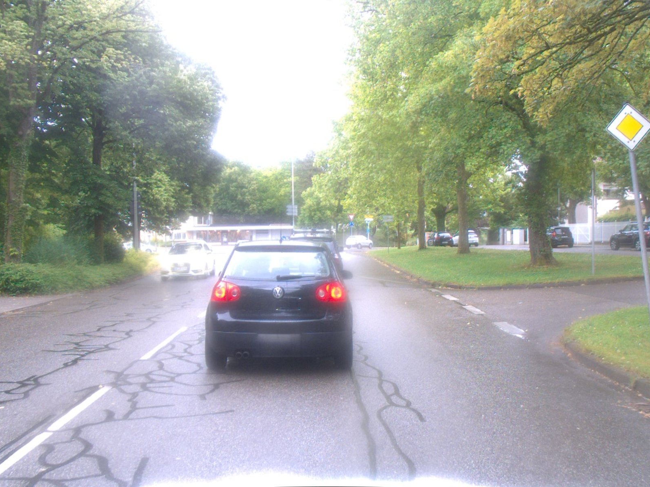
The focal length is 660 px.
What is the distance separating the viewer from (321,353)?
278 inches

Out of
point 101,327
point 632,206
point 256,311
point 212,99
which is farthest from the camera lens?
point 632,206

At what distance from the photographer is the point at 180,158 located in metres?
29.5

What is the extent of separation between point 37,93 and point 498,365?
16.2m

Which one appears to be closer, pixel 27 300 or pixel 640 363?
pixel 640 363

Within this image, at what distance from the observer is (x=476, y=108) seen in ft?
70.8

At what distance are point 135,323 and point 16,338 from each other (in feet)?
6.66

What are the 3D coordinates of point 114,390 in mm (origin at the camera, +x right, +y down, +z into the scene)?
(-2157, 1436, 6731)

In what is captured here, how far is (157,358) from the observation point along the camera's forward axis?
8.51m

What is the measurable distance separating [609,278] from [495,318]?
25.3 feet

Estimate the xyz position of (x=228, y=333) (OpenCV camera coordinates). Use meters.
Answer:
(-1.04, 0.92, 7.05)

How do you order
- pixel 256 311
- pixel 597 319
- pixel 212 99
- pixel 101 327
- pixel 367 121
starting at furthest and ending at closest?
pixel 367 121, pixel 212 99, pixel 101 327, pixel 597 319, pixel 256 311

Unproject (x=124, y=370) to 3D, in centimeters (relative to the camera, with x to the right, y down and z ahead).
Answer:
(-233, 141, 766)

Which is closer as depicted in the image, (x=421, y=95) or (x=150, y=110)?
(x=421, y=95)

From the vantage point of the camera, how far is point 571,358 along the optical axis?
8707mm

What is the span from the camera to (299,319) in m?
7.07

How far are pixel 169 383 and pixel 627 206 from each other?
187 feet

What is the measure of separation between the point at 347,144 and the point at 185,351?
3105 centimetres

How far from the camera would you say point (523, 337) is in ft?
33.4

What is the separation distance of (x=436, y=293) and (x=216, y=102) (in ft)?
50.1

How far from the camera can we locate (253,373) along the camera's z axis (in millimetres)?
7424

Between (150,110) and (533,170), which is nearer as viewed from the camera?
(533,170)

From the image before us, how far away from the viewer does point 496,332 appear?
10.9m
